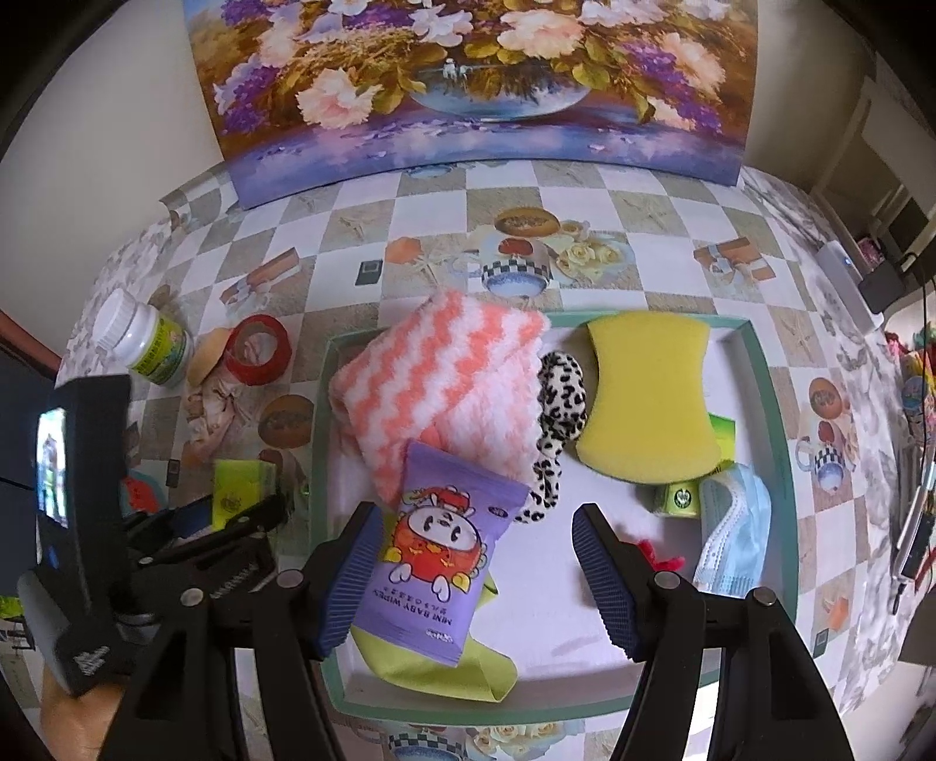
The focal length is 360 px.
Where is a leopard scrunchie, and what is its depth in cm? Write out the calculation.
Position in the image: (556, 422)
Opposite edges: (542, 518), (569, 354)
Apparent size = √((569 − 542)² + (518 − 354)²) = 166 px
Real size ≈ 8.6 cm
Distance = focal length × real size ÷ apparent size = 360 × 8.6 ÷ 166 = 18.7 cm
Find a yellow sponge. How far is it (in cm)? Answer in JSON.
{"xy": [646, 392], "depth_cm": 17.5}
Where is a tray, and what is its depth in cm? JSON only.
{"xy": [767, 403], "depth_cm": 18.8}
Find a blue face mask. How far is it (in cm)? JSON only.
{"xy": [730, 527], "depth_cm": 15.2}
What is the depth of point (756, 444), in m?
0.195
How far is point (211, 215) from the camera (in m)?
0.339
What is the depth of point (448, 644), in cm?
15.3
